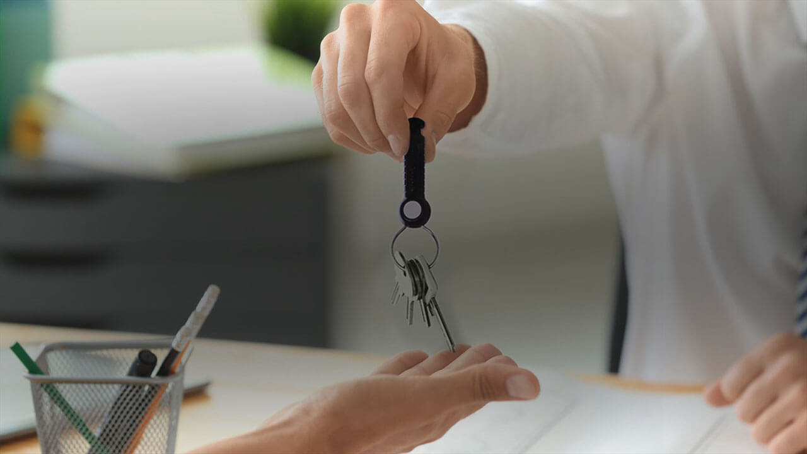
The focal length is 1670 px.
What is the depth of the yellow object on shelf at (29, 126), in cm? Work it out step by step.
Endpoints: (30, 95), (26, 158)
Real span ≈ 11.0 cm
Span in pixels = √((30 − 26)² + (158 − 95)²) = 63 px
Depth = focal length × real span / span in pixels = 1670 × 11.0 / 63 = 291.6 cm
